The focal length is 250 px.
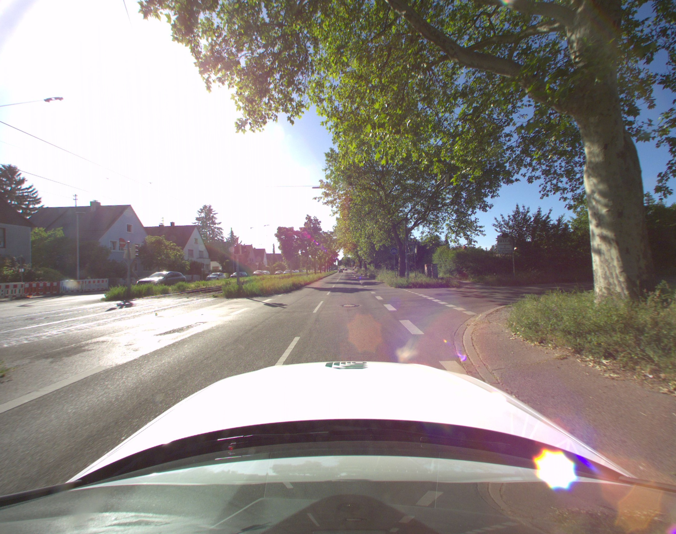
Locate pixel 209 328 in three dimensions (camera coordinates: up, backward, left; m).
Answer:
(-1.59, -6.48, 3.43)

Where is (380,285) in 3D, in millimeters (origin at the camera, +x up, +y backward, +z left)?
(-1650, -21248, -3146)

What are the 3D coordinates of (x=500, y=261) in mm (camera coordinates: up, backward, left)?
(292, -18016, -11268)

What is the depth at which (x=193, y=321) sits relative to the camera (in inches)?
291

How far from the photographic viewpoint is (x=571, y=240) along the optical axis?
1808 cm

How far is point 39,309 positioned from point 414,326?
51.0 ft

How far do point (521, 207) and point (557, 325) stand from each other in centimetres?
1848

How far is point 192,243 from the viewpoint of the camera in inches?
1991

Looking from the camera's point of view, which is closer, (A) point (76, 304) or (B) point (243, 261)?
(A) point (76, 304)

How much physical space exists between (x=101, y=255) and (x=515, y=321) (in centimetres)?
3738

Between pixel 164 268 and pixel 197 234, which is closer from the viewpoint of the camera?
pixel 164 268

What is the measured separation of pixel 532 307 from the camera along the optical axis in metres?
4.70

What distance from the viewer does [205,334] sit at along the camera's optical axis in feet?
19.5

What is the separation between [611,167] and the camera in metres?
4.12

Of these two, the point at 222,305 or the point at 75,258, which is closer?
the point at 222,305

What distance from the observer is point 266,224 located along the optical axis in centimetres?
2225

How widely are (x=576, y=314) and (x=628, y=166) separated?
2.55m

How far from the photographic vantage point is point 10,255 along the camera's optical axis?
905 inches

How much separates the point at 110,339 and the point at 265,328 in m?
3.33

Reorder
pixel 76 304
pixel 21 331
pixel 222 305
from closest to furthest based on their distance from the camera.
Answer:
pixel 21 331
pixel 222 305
pixel 76 304

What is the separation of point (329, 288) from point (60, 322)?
1342 cm

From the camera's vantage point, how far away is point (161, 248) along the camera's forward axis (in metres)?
37.0

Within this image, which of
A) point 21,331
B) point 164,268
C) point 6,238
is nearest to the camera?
point 21,331
